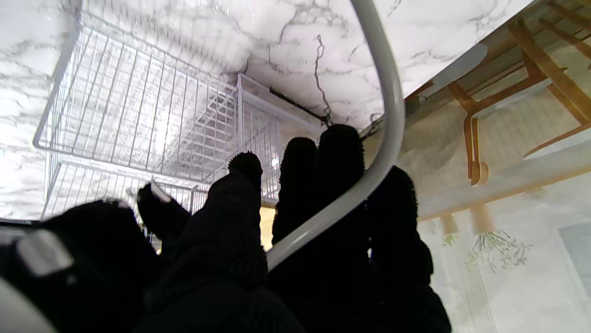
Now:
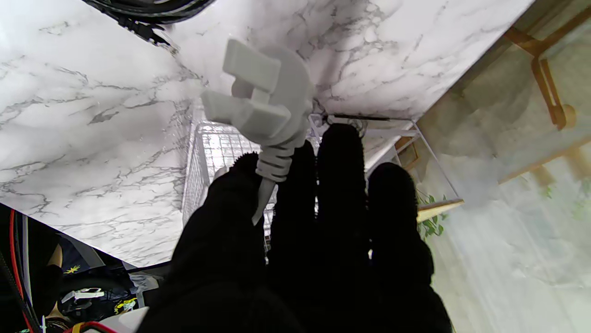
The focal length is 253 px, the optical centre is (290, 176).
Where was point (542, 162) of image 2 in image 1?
[452, 210]
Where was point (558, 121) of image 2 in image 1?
[473, 176]
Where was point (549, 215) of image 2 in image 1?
[445, 262]
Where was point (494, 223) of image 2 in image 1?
hidden
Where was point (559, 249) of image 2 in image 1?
[447, 297]
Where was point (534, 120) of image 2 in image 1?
[454, 171]
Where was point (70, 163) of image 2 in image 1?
out of view
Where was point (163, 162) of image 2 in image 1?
[34, 62]
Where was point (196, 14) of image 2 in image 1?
out of view
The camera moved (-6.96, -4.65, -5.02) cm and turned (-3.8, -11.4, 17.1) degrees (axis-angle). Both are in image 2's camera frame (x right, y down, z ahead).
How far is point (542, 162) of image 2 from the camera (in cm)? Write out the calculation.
Same point in image 1: (452, 210)
Lens distortion: small
Without the rotation = (452, 210) rotated by (3.8, 11.4, -17.1) degrees = (535, 132)
Shift in y = 132 - 162 = -30 px
Pixels from centre = 132 - 176 = -44 px
Depth = (focal length * move down - pixels from centre * move ahead) / shift = (253 * (-4.65) - (-44) * (-5.02)) / (-30) = (-1176.45 - 220.88) / (-30) = -1397.33 / (-30) = 46.6 cm
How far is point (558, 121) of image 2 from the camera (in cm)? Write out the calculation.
Same point in image 1: (473, 176)
Lens distortion: too large to triangulate
Depth: about 45.0 cm
